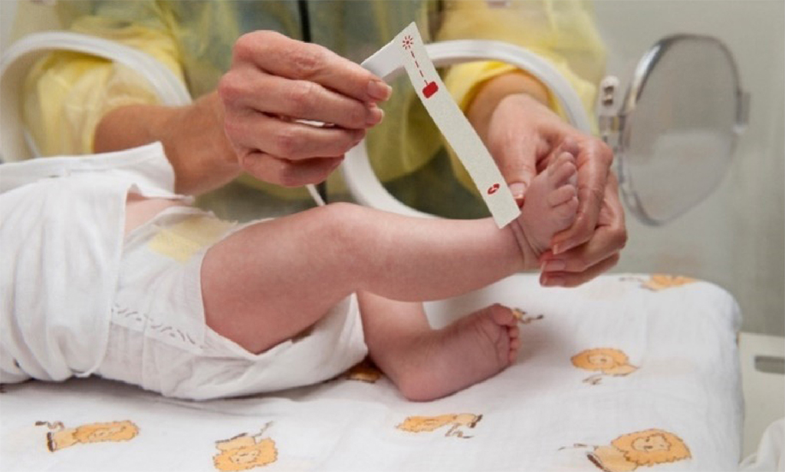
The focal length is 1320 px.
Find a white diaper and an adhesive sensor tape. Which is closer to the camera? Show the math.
White diaper: at (182, 331), depth ≈ 61.6 cm
Adhesive sensor tape: at (447, 119), depth ≈ 54.8 cm
Compare the depths: 54.8 < 61.6
Closer: adhesive sensor tape
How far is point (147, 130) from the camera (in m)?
0.685
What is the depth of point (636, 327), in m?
0.678
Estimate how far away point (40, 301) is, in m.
0.618
